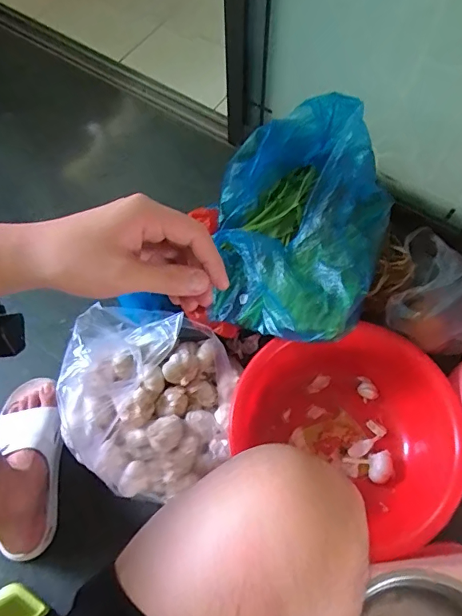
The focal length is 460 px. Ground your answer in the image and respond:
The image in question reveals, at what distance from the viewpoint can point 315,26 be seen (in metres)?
0.76

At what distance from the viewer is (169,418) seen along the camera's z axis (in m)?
0.70

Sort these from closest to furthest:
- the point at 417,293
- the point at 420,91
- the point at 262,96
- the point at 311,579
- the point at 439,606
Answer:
the point at 311,579 < the point at 439,606 < the point at 420,91 < the point at 417,293 < the point at 262,96

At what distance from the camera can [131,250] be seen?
320 mm

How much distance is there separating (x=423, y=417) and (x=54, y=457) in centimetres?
60.6

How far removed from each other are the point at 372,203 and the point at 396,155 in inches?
4.51

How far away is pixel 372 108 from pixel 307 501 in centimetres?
71.8

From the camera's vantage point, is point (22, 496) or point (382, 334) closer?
point (22, 496)

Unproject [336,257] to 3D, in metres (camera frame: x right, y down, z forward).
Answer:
(0.166, -0.080, 0.720)

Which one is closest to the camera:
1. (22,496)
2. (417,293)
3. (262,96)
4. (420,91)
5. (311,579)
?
(311,579)

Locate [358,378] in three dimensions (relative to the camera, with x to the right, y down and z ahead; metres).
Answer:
(0.229, 0.126, 0.819)

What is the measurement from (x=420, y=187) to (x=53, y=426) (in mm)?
782

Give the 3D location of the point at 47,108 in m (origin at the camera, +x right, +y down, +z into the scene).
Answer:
(-0.465, -0.505, 1.157)

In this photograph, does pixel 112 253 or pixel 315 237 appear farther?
pixel 315 237

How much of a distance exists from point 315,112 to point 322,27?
142 millimetres

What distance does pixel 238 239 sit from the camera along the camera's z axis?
28.59 inches

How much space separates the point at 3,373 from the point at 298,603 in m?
0.78

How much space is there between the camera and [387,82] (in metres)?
0.75

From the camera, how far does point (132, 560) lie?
1.076 ft

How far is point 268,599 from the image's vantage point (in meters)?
0.27

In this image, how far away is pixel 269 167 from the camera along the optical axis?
784 mm

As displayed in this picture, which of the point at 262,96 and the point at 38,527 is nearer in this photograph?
the point at 38,527

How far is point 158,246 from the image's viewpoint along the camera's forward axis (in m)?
0.36
